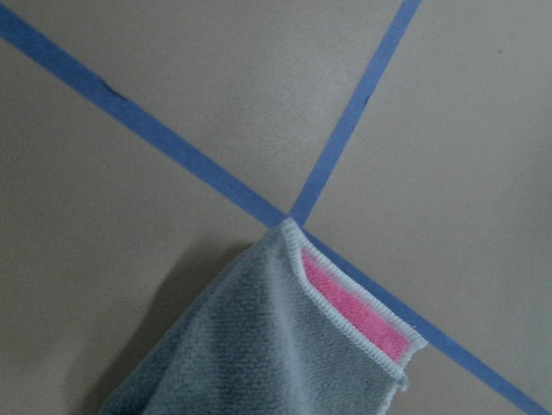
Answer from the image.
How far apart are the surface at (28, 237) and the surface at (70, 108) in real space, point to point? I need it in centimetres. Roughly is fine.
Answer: 5 centimetres
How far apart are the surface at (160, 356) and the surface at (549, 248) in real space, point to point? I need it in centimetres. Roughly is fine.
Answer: 28 centimetres
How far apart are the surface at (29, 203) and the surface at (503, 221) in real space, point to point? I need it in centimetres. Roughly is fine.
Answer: 27 centimetres
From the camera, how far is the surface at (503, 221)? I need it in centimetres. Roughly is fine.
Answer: 29 centimetres
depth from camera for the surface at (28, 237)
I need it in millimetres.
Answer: 161 millimetres
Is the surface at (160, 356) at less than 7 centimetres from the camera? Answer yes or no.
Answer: no
